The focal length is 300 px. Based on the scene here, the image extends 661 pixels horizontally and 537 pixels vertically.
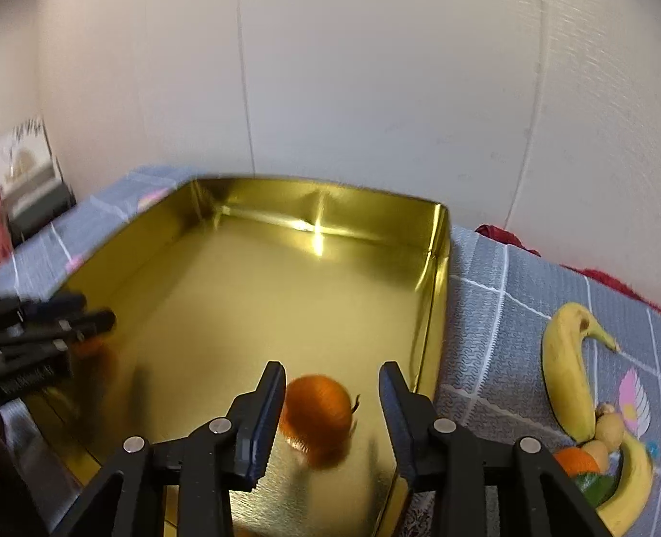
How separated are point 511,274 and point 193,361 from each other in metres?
0.274

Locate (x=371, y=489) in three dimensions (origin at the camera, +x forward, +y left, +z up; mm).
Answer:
(116, -20, -109)

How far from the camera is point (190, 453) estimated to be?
0.196ft

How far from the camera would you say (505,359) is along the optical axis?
171 mm

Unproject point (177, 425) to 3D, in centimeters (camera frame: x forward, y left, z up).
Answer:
(14.1, 9.2, -9.2)

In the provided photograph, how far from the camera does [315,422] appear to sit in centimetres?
10.4

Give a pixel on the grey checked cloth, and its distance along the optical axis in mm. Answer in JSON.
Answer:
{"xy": [493, 320], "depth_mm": 197}

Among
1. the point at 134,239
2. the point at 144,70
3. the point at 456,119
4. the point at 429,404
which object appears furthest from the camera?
the point at 144,70

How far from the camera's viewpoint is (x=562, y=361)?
13.8cm

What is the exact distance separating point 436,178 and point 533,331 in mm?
207

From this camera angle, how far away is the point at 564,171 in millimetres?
227

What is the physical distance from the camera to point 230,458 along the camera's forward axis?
0.212 feet

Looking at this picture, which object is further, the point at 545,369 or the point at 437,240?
the point at 437,240

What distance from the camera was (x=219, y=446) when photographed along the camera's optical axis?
2.58 inches

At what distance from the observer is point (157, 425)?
0.459ft

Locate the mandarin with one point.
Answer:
(317, 410)

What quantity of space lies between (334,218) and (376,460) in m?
0.211

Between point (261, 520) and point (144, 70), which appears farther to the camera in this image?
point (144, 70)

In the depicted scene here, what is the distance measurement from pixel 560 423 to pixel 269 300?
22.7cm
